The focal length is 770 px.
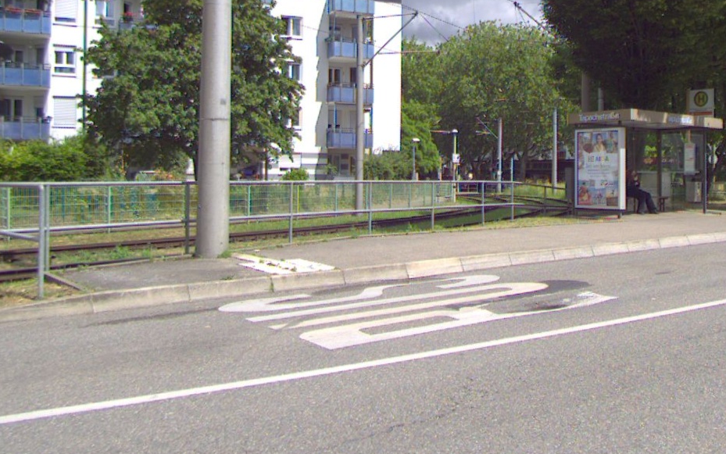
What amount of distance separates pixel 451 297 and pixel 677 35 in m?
13.9

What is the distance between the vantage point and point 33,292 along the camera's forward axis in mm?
7408

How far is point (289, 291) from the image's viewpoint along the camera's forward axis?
341 inches

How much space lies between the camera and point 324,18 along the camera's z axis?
47881 millimetres

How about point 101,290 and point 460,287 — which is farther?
point 460,287

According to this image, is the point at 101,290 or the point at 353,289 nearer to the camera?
the point at 101,290

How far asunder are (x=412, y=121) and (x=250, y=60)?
1354 inches

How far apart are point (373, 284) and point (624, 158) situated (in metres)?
15.4

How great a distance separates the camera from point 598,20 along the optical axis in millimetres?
18431

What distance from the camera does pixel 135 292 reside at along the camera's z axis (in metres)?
7.75

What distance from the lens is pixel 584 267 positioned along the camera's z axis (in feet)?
32.8

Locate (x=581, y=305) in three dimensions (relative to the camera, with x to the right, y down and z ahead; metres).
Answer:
(2.17, 0.74, 7.62)

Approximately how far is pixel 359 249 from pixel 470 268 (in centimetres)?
150

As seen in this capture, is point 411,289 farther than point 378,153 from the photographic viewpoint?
No

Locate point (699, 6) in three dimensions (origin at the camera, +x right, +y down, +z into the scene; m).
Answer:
(8.51, -5.36, 18.83)

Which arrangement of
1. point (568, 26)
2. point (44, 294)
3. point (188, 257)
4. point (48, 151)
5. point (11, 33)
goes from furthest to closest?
point (11, 33) → point (48, 151) → point (568, 26) → point (188, 257) → point (44, 294)

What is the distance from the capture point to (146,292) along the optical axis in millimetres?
7793

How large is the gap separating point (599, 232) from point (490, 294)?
570 centimetres

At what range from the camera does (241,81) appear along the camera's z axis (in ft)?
83.0

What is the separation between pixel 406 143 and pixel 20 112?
1076 inches

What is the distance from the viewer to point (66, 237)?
637 inches

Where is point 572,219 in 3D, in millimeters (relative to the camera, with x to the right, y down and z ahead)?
(4183, -135, 15204)

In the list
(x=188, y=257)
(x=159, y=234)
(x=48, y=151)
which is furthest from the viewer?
(x=48, y=151)
